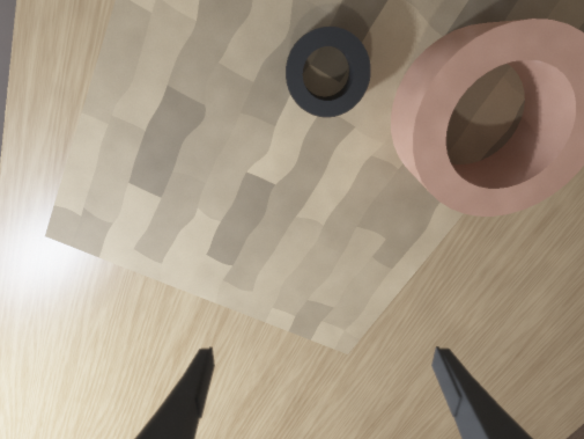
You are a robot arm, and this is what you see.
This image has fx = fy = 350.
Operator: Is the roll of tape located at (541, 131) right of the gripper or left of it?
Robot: right
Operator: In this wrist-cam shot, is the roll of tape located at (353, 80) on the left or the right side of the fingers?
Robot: right
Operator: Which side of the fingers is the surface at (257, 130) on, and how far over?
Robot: 3.6 cm left
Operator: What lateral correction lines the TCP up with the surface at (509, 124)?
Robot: 14.6 cm right
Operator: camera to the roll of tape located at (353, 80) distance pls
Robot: roughly 21.8 cm
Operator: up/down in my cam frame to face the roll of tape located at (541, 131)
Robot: up
